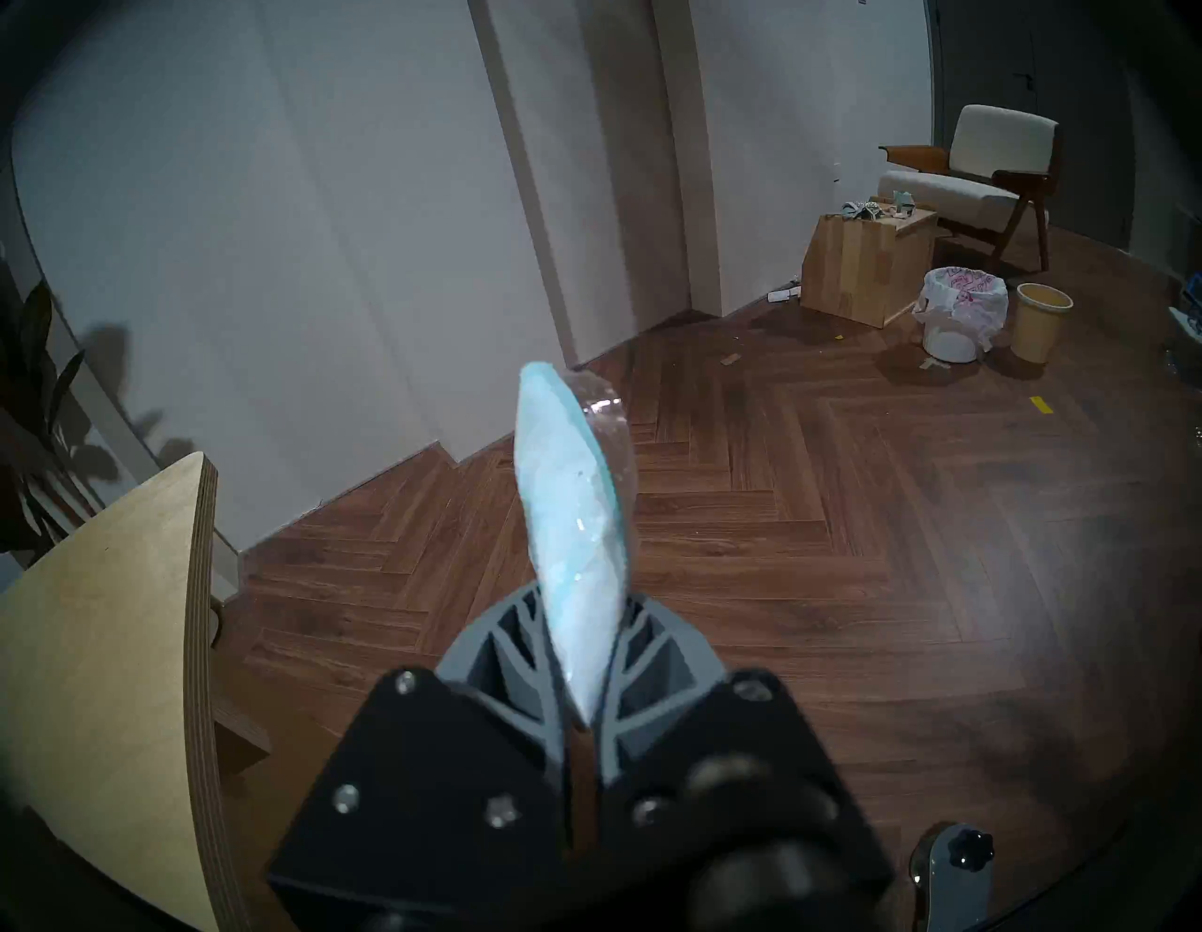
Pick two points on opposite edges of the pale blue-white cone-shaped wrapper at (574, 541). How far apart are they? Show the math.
True size ≈ 2.3 cm
Opposite edges: (528, 549), (632, 533)
Apparent size = √((632 − 528)² + (549 − 533)²) = 105 px
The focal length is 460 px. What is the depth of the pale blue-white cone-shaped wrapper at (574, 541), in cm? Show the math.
Distance from the camera = focal length × true size / apparent size = 460 × 2.3 / 105 = 10.1 cm
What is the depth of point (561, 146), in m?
1.453
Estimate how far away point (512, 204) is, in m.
1.275
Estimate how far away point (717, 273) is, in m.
1.858
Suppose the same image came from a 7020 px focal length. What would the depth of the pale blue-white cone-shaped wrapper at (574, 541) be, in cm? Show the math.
Distance from the camera = focal length × true size / apparent size = 7020 × 2.3 / 105 = 153.8 cm
